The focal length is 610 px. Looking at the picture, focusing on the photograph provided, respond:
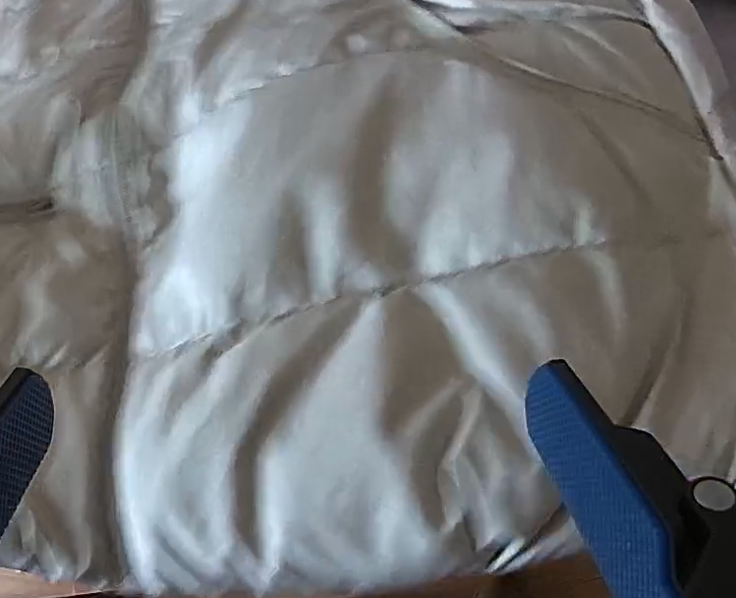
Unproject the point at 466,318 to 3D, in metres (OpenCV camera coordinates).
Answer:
(0.029, 0.006, 0.176)

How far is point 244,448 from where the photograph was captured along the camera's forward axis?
0.182 metres

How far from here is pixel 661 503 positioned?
7.2 cm

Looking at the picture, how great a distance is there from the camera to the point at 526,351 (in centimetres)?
16.7

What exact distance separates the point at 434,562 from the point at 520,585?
2.675 ft

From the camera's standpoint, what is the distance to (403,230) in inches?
7.47

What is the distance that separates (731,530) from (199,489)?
15.6cm

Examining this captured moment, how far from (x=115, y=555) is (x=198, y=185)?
14.3 centimetres

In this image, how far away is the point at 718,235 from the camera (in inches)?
6.99

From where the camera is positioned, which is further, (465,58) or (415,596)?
(415,596)

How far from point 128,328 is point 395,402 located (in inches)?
4.61

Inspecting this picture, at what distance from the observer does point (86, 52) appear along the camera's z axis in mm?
286

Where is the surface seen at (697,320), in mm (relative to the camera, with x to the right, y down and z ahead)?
(103, 10, 170)

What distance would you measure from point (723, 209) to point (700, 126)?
0.111ft

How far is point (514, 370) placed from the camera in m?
0.166

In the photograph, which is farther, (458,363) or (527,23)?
(527,23)

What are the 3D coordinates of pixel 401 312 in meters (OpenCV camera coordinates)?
(0.010, 0.004, 0.182)

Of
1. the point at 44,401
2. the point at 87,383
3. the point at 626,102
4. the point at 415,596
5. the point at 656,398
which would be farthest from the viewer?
the point at 415,596

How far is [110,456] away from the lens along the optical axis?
0.661 feet

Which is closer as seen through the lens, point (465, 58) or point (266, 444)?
point (266, 444)

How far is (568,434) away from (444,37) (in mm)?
163

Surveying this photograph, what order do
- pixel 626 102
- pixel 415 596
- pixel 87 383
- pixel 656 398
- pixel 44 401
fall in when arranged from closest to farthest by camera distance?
pixel 44 401 < pixel 656 398 < pixel 626 102 < pixel 87 383 < pixel 415 596

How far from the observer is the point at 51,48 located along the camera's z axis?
0.975 ft
